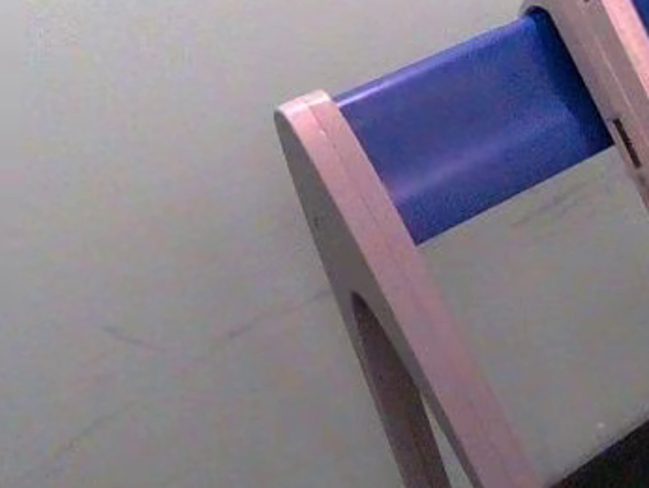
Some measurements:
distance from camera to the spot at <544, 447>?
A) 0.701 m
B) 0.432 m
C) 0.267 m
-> B
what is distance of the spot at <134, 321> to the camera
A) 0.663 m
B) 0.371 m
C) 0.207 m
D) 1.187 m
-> B
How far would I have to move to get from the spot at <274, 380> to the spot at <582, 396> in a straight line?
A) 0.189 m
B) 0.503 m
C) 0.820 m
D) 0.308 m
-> A
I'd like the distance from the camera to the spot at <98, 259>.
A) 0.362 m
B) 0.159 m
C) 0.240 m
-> A
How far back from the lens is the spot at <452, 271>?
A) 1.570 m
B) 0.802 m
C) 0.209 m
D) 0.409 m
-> D
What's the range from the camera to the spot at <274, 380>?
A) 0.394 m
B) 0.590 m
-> A
